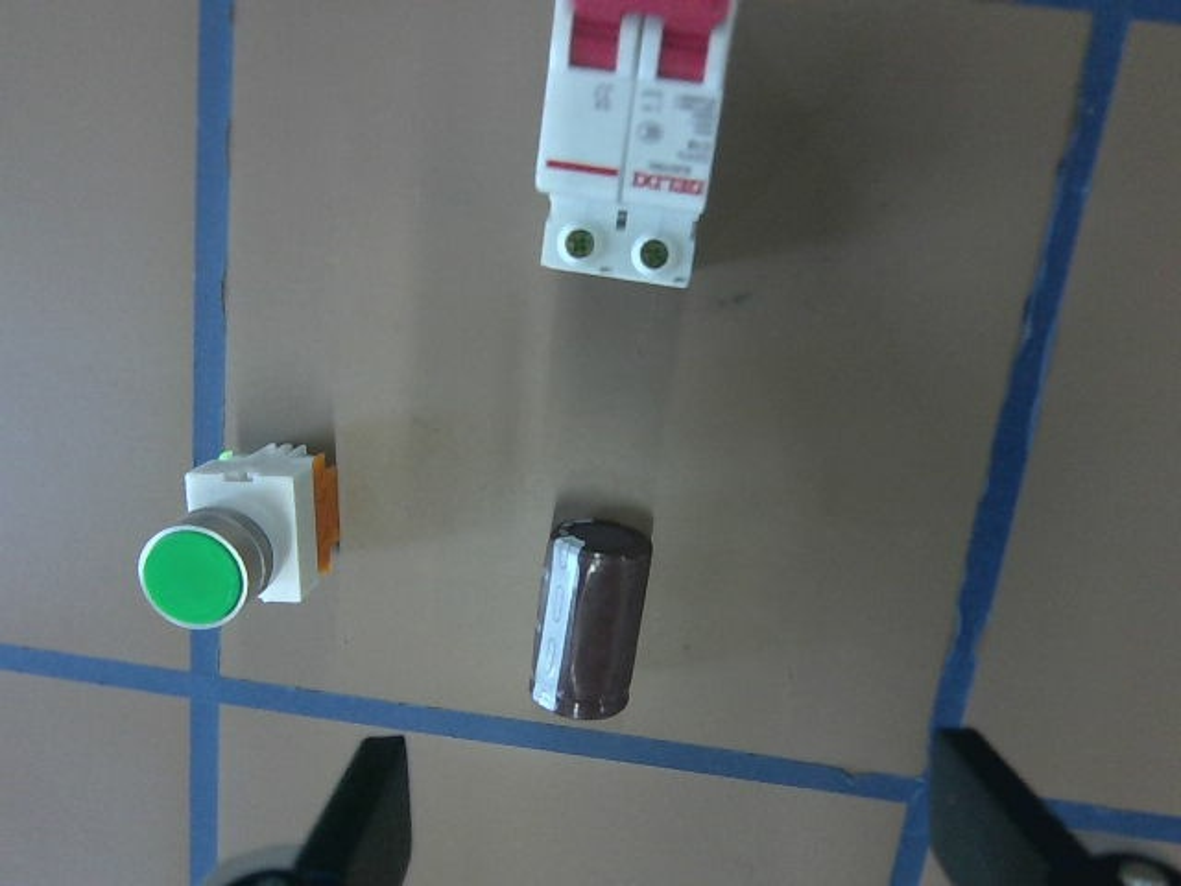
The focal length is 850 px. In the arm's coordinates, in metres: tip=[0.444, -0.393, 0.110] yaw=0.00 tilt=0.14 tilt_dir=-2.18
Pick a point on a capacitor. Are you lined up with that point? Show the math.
Capacitor: at (596, 558)
Going straight down, the gripper lands at: (663, 555)
Offset right in the image ≈ -0.019 m
Offset up in the image ≈ 0.008 m
Image right, in the arm's axes = (cos(yaw), sin(yaw)) = (cos(0.00), sin(0.00)) = (1.000, 0.000)
Image up, in the arm's axes = (-sin(yaw), cos(yaw)) = (0.000, 1.000)
Move = offset right × image right + offset up × image up = -0.019 × (1.000, 0.000) + 0.008 × (0.000, 1.000) = (-0.019, 0.008) m
Goal = tip + move = (0.444, -0.393) + (-0.019, 0.008) = (0.425, -0.385) m
Length of the move = √((-0.019)² + 0.008²) = 0.021 m
Lined up (within 0.02 m)? 0.021 ≥ 0.02, so no
